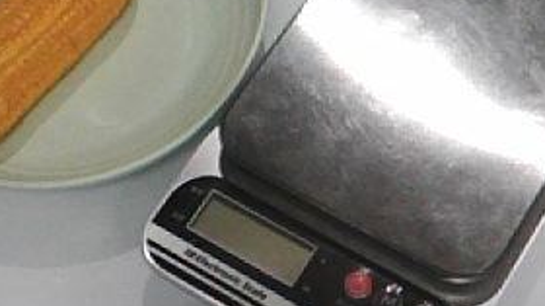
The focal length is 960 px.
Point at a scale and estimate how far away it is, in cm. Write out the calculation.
Pixel: (366, 197)
Endpoints: (254, 74), (531, 236)
Size in pixels = sqrt((531 - 254)**2 + (236 - 74)**2) = 321 px
Actual size ~ 13.8 cm
Depth = focal length * actual size / size in pixels = 960 * 13.8 / 321 = 41.3 cm
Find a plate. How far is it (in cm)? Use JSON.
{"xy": [150, 86], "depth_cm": 46.1}
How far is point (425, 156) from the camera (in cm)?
40.2
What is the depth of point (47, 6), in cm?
43.6
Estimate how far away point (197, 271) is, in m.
0.403
